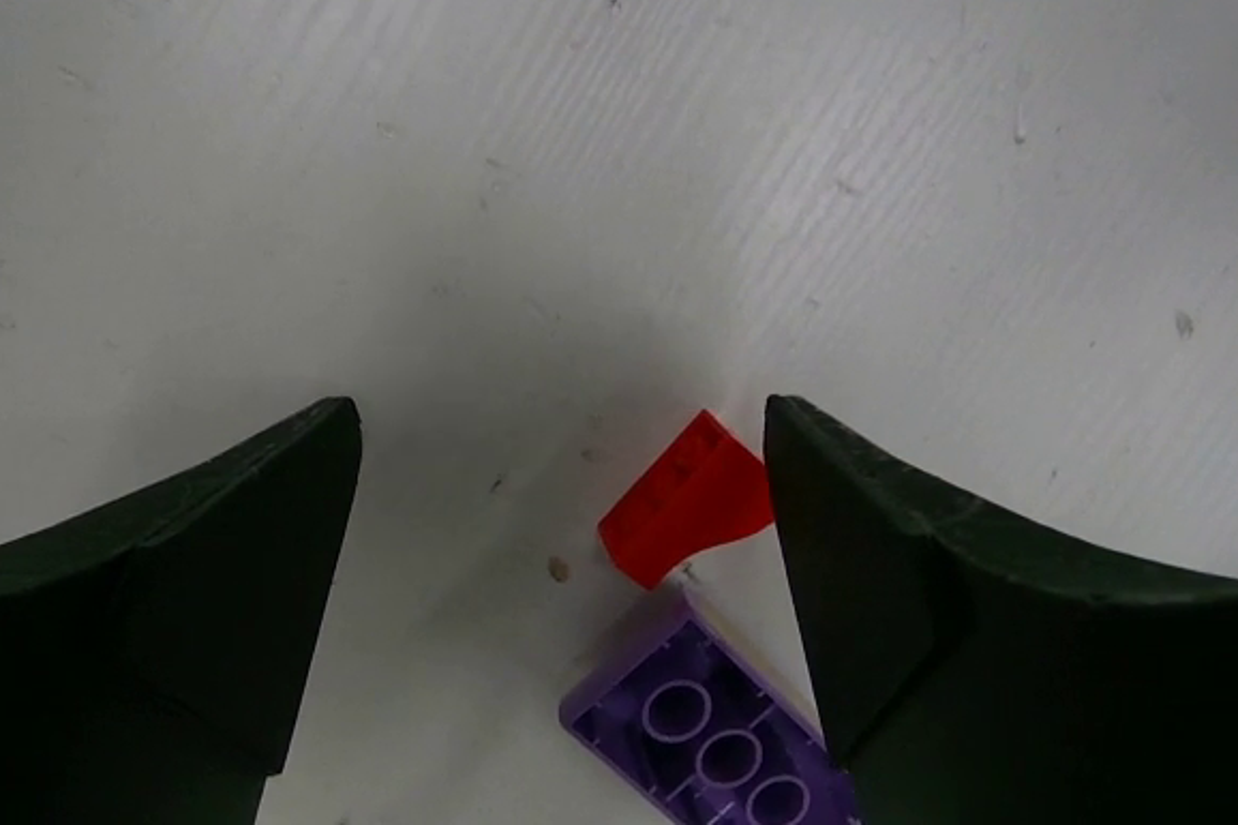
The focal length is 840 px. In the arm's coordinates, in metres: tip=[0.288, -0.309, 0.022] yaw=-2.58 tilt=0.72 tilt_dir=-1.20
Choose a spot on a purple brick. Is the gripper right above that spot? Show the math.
Purple brick: at (673, 712)
Spot straight below the gripper: (548, 401)
Gap right in the image ≈ 0.021 m
Gap up in the image ≈ -0.057 m
Image right, in the arm's axes = (cos(yaw), sin(yaw)) = (cos(-2.58), sin(-2.58)) = (-0.846, -0.533)
Image up, in the arm's axes = (-sin(yaw), cos(yaw)) = (0.533, -0.846)
Move = gap right × image right + gap up × image up = 0.021 × (-0.846, -0.533) + (-0.057) × (0.533, -0.846) = (-0.048, 0.037) m
New position = tip + move = (0.288, -0.309) + (-0.048, 0.037) = (0.240, -0.272) m
Length of the move = √((-0.048)² + 0.037²) = 0.061 m
Lined up (within 0.02 m)? 0.061 ≥ 0.02, so no
